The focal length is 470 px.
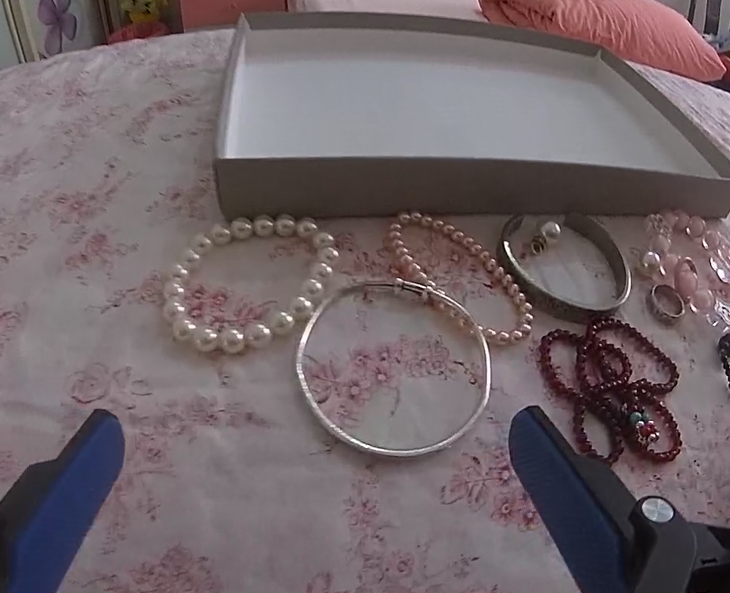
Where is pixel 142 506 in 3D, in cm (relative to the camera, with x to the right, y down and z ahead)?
(-6.7, 6.6, 12.2)

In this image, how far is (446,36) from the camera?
0.335 m

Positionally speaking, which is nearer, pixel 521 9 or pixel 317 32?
pixel 317 32

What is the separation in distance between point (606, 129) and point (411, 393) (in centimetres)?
26.8

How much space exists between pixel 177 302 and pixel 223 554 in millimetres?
93

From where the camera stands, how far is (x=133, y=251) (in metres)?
0.187

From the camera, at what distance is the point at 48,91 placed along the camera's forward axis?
0.287 meters

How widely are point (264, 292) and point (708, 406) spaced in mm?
201

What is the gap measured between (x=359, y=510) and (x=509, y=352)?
0.082 metres

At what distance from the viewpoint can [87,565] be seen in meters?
0.106

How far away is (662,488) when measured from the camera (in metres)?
0.139

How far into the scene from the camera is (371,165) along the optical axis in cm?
18.6

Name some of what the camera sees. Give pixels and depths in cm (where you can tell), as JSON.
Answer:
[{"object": "grey tray", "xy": [471, 185], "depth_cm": 20.2}, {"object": "white pearl bracelet", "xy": [243, 287]}, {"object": "orange quilt", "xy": [600, 10], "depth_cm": 98.2}, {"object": "pink pearl bracelet", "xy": [461, 275]}, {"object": "metal bangle", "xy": [565, 271]}, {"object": "silver hoop", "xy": [393, 368]}]

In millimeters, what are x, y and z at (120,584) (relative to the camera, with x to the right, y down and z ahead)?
(-70, 87, 105)

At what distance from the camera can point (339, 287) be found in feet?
0.605

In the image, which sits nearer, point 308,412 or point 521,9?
point 308,412

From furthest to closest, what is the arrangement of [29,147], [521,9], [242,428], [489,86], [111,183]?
[521,9] → [489,86] → [29,147] → [111,183] → [242,428]

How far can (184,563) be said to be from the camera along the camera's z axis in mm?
113
